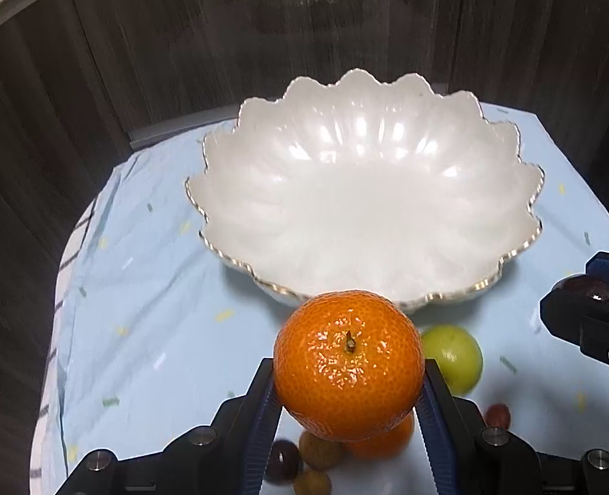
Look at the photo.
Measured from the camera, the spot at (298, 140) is 365 mm away.
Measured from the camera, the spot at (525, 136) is 364 mm away.
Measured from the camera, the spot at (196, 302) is 283 mm away.
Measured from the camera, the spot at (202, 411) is 228 mm away.
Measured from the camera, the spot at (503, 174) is 282 mm away.
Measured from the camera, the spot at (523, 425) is 188 mm away.
